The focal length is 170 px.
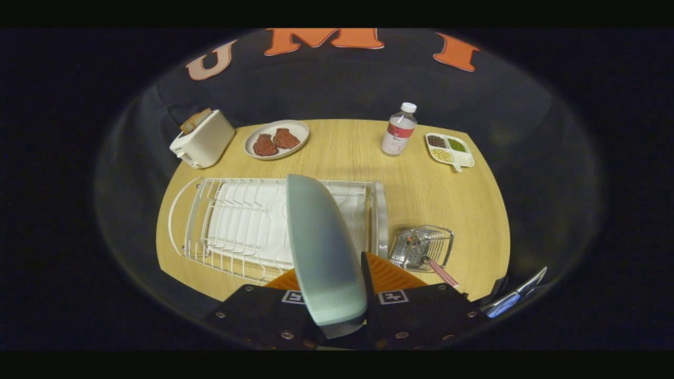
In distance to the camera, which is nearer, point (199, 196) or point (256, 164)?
point (199, 196)

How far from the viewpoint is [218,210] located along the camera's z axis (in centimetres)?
36.2

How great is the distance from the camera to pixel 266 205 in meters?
0.370

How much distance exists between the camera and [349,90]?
1.516 feet

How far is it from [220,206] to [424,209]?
506 millimetres

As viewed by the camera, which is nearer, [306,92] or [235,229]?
[235,229]

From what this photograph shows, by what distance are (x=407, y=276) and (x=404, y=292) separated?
2.6 centimetres

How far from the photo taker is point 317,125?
18.92 inches

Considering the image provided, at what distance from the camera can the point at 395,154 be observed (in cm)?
40.8

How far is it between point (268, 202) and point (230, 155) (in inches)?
10.30

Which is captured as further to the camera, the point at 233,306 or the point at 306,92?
the point at 306,92

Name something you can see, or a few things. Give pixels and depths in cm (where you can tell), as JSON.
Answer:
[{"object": "spoon", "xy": [439, 271], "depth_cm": 22.5}, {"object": "small metal basket", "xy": [423, 246]}, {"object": "pale grey-green plate", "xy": [321, 252]}, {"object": "white wire dish rack", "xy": [237, 220]}, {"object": "white toaster", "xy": [202, 139], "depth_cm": 34.6}, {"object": "plastic bottle", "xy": [398, 130], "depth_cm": 33.0}]

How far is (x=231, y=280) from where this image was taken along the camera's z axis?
28.8cm

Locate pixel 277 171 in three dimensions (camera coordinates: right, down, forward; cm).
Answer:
(-16.8, -7.4, 41.8)

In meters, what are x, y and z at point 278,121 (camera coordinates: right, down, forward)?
(-0.202, -0.269, 0.470)

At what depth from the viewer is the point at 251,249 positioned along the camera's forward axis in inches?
12.78

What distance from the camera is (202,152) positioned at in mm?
364

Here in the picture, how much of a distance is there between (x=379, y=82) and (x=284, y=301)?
0.612 meters
